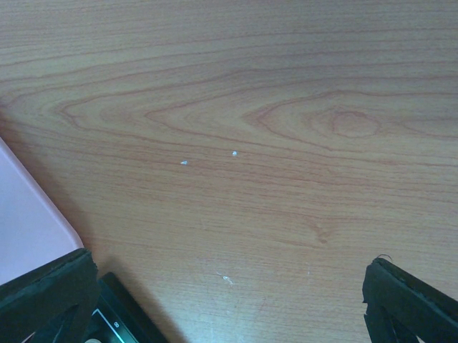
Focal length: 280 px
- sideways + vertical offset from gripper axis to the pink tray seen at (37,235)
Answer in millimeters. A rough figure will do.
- 146mm to the left; 62mm down.
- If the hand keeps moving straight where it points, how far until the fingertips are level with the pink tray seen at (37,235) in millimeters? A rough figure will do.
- Approximately 92mm.
